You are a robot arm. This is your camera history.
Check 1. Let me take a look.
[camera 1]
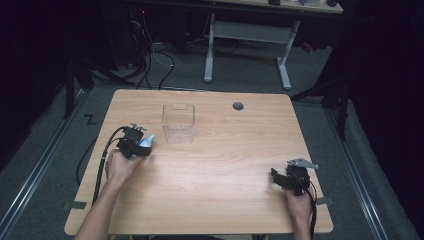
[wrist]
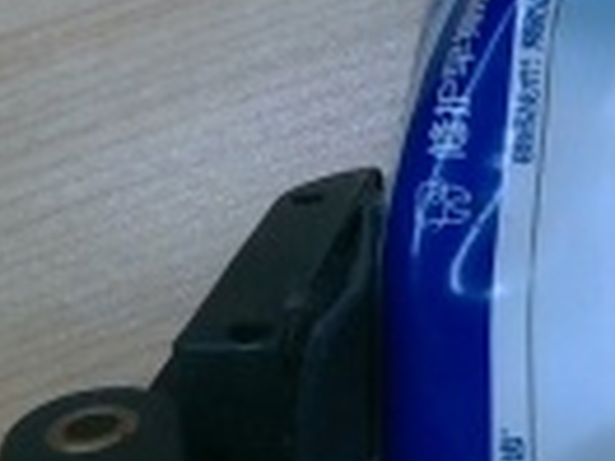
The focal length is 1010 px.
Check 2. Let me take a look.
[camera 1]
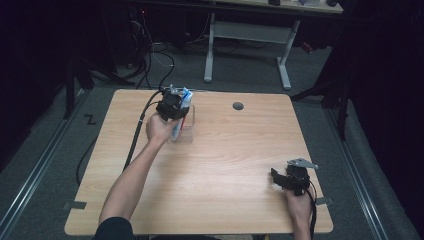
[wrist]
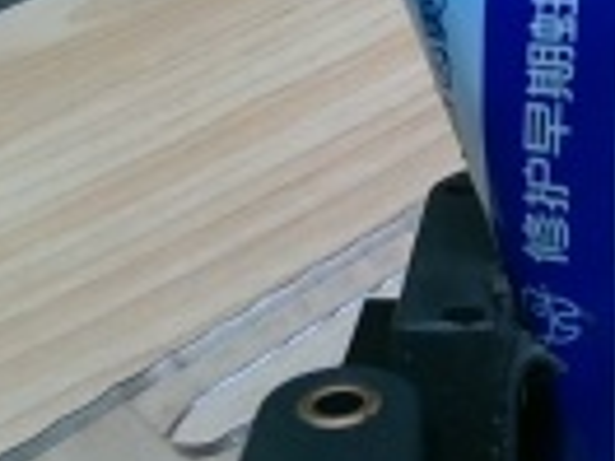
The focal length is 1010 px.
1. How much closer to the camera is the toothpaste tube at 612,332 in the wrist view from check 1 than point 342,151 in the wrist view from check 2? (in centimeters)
17.7 cm
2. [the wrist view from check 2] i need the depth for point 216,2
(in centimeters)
approx. 29.9 cm
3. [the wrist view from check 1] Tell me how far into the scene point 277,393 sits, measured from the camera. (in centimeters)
approx. 7.0 cm
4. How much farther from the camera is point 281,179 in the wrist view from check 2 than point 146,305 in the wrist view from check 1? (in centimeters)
12.6 cm
